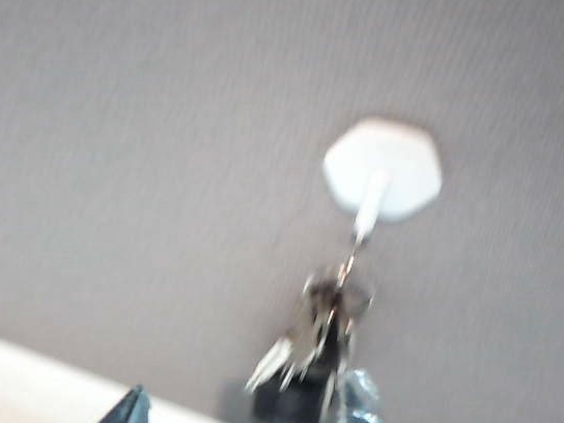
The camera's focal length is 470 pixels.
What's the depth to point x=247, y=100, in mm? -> Somewhere near 127 mm.
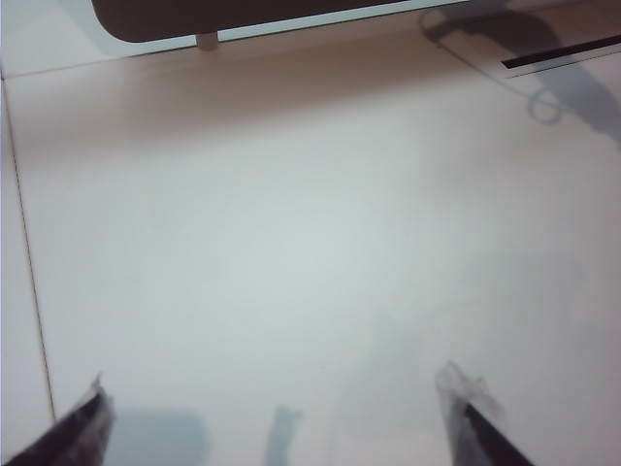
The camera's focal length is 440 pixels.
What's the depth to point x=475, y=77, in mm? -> Somewhere near 515 mm.
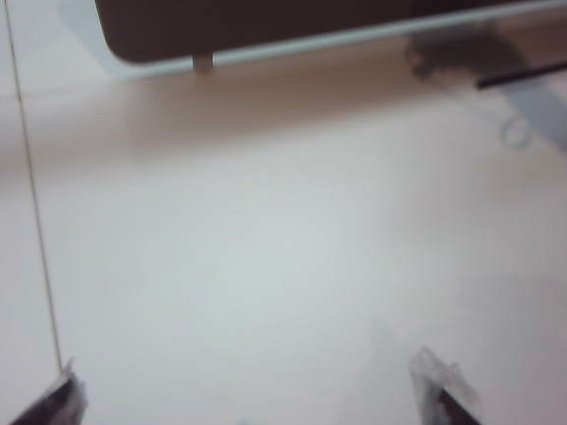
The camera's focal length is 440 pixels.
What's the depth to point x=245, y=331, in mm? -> Somewhere near 352 mm.
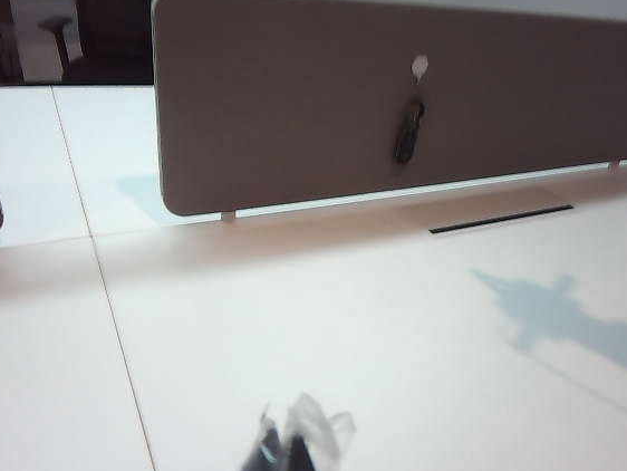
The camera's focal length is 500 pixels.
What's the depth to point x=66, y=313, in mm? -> Somewhere near 605 mm.
